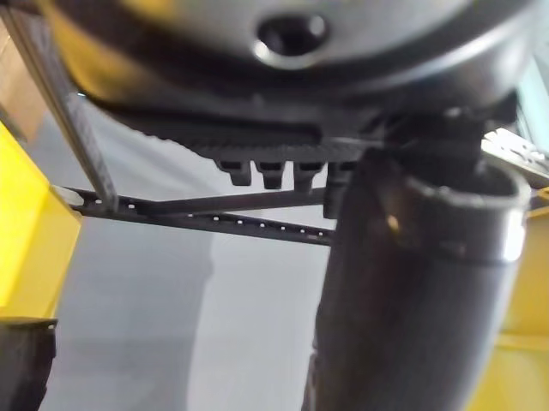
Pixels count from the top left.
### At what distance from the camera does the surface at column 338, row 372 appear?
Roughly 6.1 cm from the viewpoint.

### camera to the surface at column 113, row 205 longer than camera to the surface at column 336, row 328? Return a boolean.
True

### Which is nearer to the camera, would you say: the surface at column 533, row 21 or the surface at column 297, row 186?
The nearer one is the surface at column 533, row 21.

### Give the depth of the surface at column 186, row 217 relative to the camera.
About 54.4 cm from the camera.

### What's the 3D distance the surface at column 232, row 137 to the surface at column 113, row 205?
Around 53.7 cm.

### what is distance of the surface at column 232, row 137 to the camera
Roughly 6.0 cm.

### Can you measure the surface at column 533, row 21 to the surface at column 338, row 372?
It comes to 7.7 cm.

### What is the direct line distance between the surface at column 336, row 328 and the surface at column 297, row 186?
approx 9.2 cm

